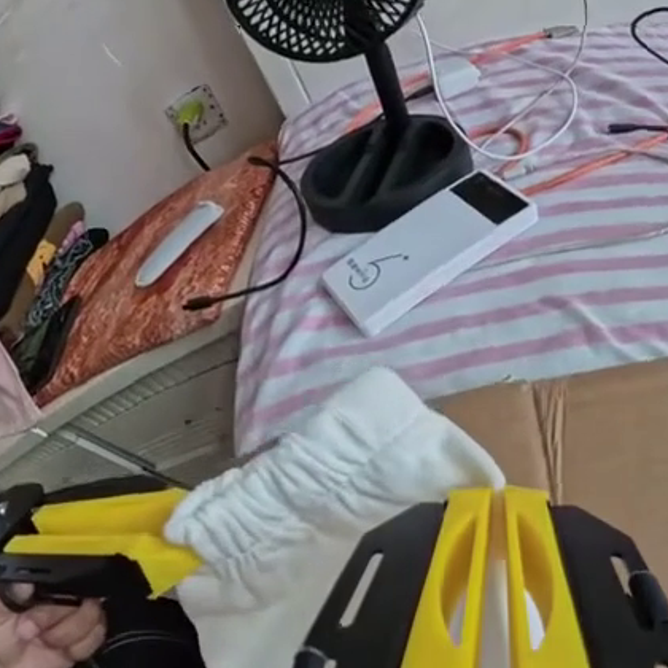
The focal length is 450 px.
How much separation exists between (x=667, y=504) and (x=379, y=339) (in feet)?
1.316

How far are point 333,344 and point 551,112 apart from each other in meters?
0.604

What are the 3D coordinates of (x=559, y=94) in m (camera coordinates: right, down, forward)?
(0.390, -0.512, 0.801)

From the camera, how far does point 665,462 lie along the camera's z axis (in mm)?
339

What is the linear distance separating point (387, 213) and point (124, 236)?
1.265 metres

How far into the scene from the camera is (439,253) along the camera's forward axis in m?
0.619

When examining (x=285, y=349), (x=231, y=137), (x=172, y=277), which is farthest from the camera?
(x=231, y=137)

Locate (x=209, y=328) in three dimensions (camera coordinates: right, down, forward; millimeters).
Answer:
(-273, -22, 1019)

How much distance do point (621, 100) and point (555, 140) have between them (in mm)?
190

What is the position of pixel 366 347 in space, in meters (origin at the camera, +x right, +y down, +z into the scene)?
(0.042, 0.017, 0.601)

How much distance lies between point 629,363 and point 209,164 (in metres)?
1.641

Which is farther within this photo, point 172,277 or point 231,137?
point 231,137

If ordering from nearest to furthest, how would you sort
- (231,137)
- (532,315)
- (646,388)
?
(646,388) → (532,315) → (231,137)

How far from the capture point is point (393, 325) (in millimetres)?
602

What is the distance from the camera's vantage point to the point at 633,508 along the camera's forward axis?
0.328m

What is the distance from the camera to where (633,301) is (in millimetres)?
473

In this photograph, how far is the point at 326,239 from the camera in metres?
0.778

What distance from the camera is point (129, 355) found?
1113 millimetres

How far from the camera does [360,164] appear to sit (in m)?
0.816

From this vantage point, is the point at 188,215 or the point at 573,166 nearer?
the point at 573,166

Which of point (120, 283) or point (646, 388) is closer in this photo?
point (646, 388)

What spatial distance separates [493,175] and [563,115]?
24.9 centimetres

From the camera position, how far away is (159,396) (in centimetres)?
129.4
